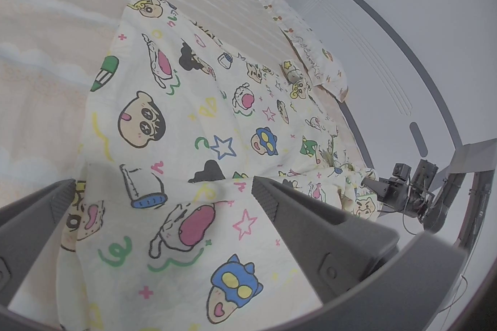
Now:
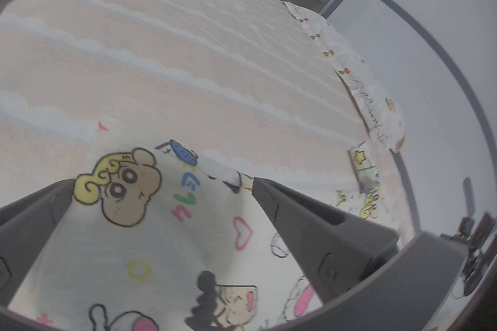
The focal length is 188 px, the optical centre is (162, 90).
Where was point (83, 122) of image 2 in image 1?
out of view
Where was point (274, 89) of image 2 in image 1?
[221, 15]
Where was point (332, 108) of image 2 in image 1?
[270, 43]
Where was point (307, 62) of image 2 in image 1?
[254, 17]
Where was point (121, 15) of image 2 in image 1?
out of view
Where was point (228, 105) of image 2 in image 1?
[191, 10]
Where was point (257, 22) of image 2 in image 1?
out of view
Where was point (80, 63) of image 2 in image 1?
out of view
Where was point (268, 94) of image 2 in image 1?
[216, 15]
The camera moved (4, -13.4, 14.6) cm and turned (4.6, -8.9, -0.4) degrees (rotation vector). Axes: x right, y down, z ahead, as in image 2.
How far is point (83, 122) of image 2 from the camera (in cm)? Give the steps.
Same point in image 1: out of view, so can't triangulate
Estimated depth ≈ 11.1 cm
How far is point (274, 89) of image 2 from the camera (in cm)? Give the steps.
Same point in image 1: (221, 15)
Lens distortion: too large to triangulate
Estimated depth ≈ 23.3 cm
